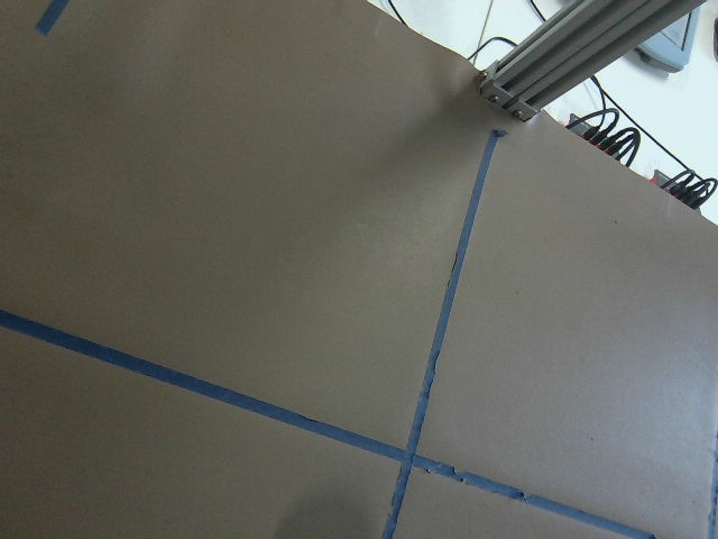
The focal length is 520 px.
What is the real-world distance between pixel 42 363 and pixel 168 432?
98 millimetres

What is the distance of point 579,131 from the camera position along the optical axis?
27.98 inches

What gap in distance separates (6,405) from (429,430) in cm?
32.1

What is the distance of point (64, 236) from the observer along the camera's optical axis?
1.225 ft

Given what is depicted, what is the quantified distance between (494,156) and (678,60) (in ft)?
1.70

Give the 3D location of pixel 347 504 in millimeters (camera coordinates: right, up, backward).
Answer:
(-10, -186, -419)

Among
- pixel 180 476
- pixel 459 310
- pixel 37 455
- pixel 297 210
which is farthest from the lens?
pixel 459 310

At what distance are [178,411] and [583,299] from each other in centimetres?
42.0

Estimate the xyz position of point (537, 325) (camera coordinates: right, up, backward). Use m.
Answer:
(0.181, -0.053, -0.529)

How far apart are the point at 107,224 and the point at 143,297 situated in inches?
2.36

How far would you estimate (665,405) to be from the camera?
0.58 metres

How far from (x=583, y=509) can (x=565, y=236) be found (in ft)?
0.91

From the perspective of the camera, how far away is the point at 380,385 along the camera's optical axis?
450 mm

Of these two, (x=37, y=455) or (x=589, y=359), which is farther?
(x=589, y=359)

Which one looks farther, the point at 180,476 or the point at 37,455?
the point at 180,476

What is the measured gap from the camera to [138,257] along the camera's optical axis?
0.39 m

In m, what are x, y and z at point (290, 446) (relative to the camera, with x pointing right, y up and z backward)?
(-0.055, -0.136, -0.410)

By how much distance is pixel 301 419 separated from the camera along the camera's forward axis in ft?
1.37

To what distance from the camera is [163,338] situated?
1.270ft

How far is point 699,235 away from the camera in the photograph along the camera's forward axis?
0.66 meters

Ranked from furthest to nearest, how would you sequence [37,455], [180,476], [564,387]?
1. [564,387]
2. [180,476]
3. [37,455]

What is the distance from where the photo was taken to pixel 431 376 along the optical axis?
47.1 cm

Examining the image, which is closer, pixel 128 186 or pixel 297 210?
pixel 128 186
